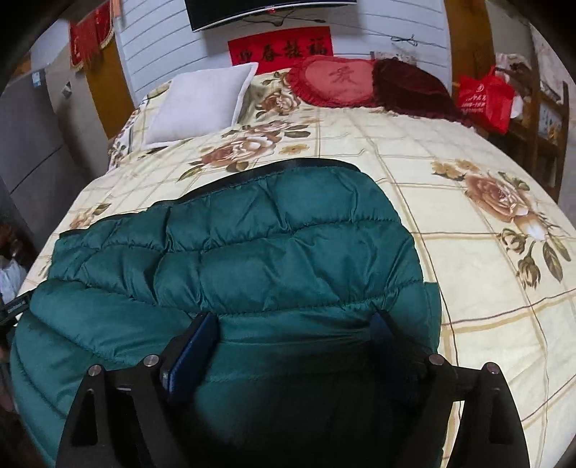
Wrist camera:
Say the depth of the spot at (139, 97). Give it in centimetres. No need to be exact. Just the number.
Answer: 75
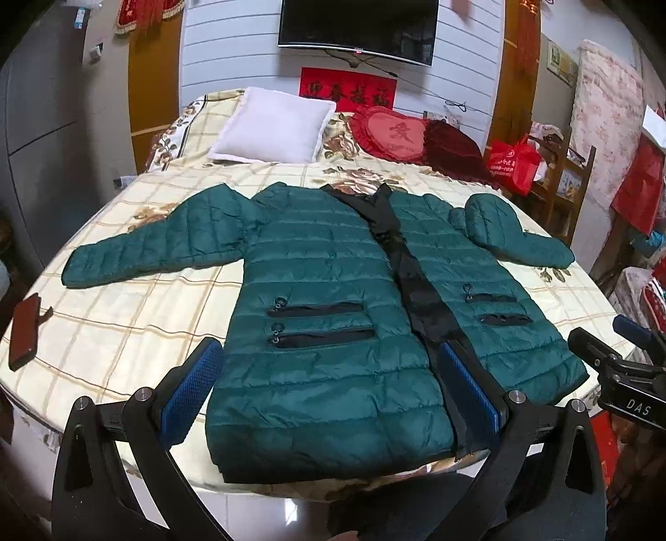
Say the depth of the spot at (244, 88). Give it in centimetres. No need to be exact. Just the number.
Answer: 99
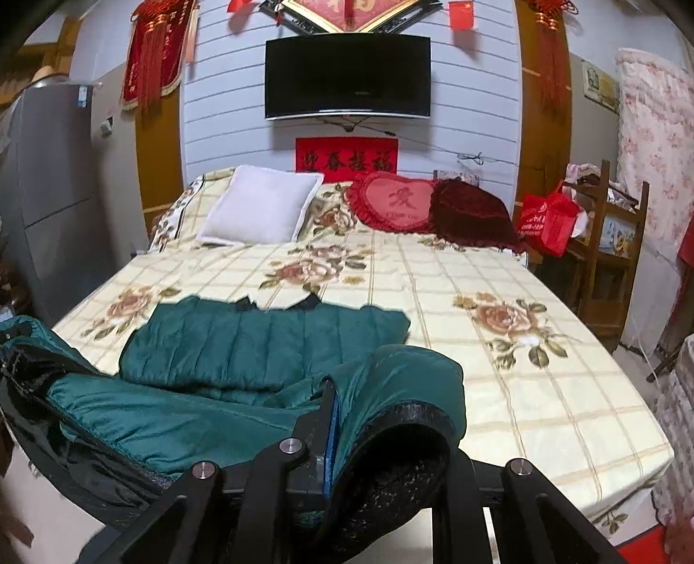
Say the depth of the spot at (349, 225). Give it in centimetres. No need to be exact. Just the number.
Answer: 123
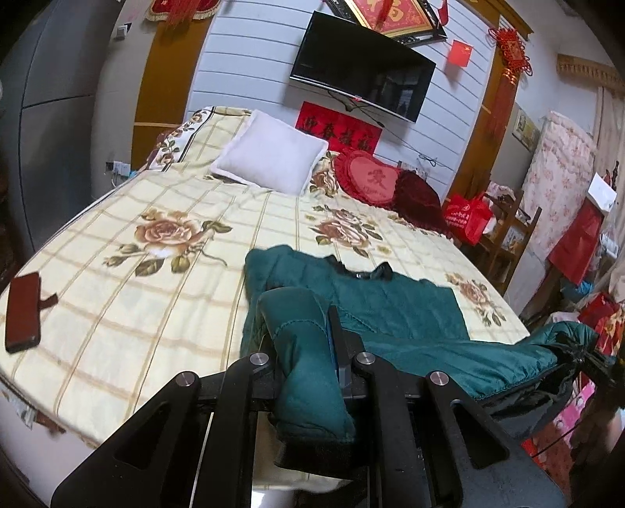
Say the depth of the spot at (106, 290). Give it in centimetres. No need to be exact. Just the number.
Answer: 30
